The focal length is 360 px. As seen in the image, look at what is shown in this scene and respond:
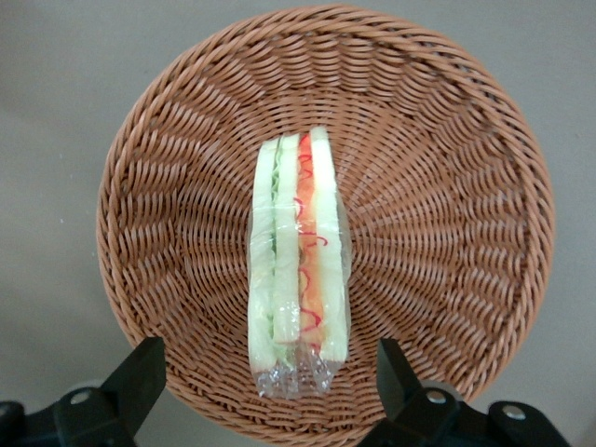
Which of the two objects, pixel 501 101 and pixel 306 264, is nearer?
pixel 306 264

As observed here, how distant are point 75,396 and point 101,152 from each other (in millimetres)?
228

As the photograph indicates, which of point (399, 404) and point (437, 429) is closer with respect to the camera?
point (437, 429)

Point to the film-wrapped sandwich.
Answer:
[299, 270]

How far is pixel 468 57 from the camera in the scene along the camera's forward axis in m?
0.204

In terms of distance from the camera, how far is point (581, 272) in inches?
10.92

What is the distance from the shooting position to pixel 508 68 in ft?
0.831

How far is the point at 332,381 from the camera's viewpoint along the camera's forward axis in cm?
28.7

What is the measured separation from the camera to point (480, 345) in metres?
0.243

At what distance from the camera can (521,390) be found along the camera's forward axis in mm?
299

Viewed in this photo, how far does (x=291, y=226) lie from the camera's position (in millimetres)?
197

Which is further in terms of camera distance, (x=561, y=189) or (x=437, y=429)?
(x=561, y=189)

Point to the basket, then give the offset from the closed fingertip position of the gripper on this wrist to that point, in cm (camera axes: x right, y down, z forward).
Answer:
(448, 185), offset (12.0, -8.4, 10.0)

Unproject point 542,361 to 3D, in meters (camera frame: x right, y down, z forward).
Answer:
(0.197, 0.109, 0.293)

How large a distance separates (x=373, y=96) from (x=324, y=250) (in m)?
0.129

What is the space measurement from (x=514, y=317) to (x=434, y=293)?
58mm

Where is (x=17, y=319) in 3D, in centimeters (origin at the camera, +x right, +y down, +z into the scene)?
(-24.9, 8.0, 31.5)

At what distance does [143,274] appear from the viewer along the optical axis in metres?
0.262

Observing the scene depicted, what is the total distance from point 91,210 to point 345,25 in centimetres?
23.7
